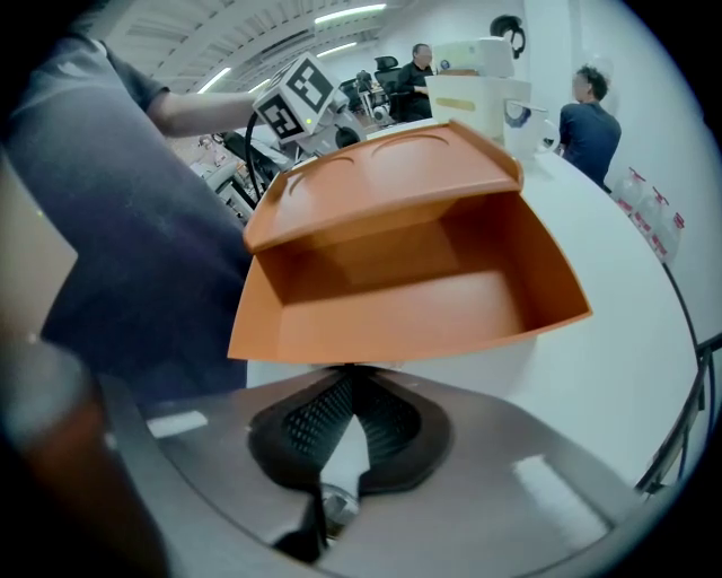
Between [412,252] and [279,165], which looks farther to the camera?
[279,165]

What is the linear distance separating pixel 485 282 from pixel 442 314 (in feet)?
0.159

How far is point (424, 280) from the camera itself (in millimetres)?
146

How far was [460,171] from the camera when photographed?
0.109 metres

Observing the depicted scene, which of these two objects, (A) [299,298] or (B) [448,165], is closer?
(B) [448,165]

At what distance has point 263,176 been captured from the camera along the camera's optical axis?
3.857ft

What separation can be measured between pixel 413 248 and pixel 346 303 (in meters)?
0.084

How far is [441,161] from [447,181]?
3.2 cm

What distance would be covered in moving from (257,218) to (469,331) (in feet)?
0.737

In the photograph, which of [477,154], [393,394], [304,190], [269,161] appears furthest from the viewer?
[269,161]

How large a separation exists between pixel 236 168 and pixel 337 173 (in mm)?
1124

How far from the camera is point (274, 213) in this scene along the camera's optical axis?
0.164 metres

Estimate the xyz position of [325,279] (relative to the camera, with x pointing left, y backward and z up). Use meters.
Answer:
(0.038, -0.180, 0.007)

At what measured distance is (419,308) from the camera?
13.8 centimetres

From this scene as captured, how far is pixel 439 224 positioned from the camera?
165mm

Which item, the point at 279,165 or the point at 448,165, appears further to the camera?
the point at 279,165

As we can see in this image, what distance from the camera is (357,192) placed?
5.27 inches

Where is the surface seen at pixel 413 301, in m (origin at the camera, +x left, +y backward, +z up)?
(-0.045, -0.142, -0.014)

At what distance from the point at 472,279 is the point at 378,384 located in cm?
11.7

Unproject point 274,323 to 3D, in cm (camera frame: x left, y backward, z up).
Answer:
(9.1, -16.8, -4.0)

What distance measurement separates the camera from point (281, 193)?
18.3cm

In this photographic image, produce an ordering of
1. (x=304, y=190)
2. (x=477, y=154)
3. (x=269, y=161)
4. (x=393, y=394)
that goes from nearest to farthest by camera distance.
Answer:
(x=393, y=394) < (x=477, y=154) < (x=304, y=190) < (x=269, y=161)

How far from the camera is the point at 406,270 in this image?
0.511 feet
